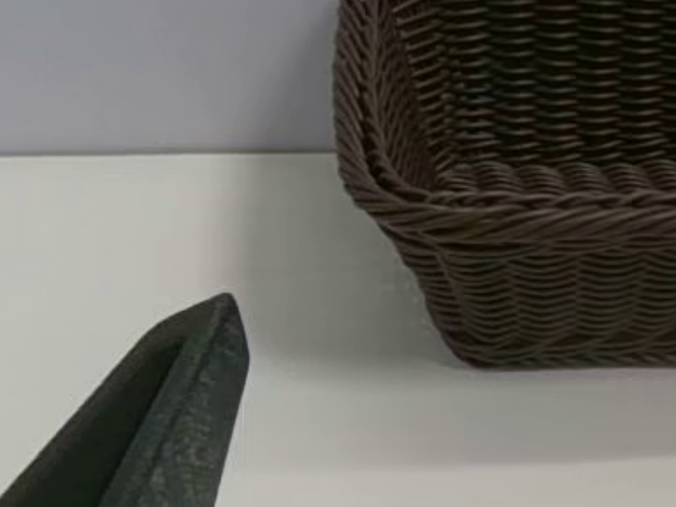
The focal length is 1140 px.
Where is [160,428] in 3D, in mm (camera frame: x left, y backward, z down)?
(14, -98, 15)

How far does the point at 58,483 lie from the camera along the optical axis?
92 millimetres

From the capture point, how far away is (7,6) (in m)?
0.537

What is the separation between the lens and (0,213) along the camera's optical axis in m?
0.546

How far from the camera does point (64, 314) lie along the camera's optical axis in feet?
1.593

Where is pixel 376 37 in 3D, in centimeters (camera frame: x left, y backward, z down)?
(-1.8, -46.1, -8.4)

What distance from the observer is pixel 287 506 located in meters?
0.394

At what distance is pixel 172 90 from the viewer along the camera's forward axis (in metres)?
0.558

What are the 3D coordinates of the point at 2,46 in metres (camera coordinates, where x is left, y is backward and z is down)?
(0.143, -0.549, -0.090)

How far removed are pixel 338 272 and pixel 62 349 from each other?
4.46 inches

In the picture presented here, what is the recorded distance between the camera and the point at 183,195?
55.0cm

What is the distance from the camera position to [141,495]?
9.1 centimetres

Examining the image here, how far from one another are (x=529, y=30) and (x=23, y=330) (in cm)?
24.7

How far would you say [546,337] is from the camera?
416mm

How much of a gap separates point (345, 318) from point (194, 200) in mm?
111
